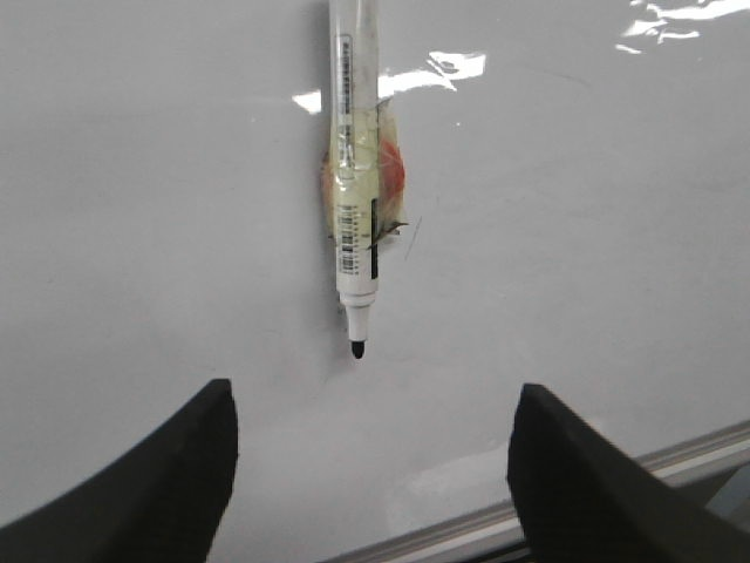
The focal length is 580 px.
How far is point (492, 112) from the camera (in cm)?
21.5
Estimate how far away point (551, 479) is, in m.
0.10
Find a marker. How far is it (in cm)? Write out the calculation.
Location: (355, 140)
Opposite edges: (332, 179), (379, 179)
Span in the image = 379 − 332 = 47 px
True span ≈ 1.6 cm
Distance from the camera = focal length × true span ÷ span in the image = 580 × 1.6 ÷ 47 = 19.7 cm
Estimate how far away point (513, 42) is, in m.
0.21
